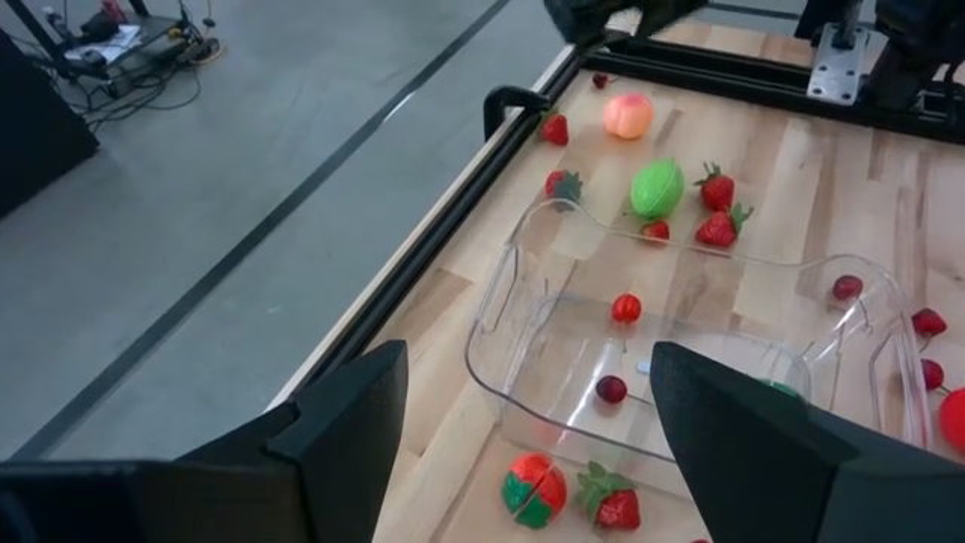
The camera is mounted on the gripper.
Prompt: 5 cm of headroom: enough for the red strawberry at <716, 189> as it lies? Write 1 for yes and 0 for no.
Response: 1

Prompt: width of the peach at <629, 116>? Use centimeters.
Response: ~5.4 cm.

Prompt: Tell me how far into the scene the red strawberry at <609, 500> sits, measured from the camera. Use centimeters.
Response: ~32.0 cm.

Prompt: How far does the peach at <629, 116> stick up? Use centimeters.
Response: ~4.2 cm.

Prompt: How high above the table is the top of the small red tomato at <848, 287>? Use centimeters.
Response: ~1.7 cm.

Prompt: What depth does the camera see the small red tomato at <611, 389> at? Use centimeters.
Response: ~37.5 cm.

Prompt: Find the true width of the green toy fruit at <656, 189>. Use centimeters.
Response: ~5.0 cm.

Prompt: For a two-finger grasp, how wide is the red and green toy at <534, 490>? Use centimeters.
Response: ~4.2 cm.

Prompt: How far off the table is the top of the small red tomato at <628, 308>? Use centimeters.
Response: ~2.2 cm.

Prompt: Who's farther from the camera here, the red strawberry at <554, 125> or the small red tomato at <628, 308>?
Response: The red strawberry.

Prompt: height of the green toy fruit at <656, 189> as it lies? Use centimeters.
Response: ~4.0 cm.

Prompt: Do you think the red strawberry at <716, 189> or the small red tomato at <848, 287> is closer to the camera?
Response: The small red tomato.

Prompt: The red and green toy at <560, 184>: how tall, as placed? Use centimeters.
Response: ~3.0 cm.

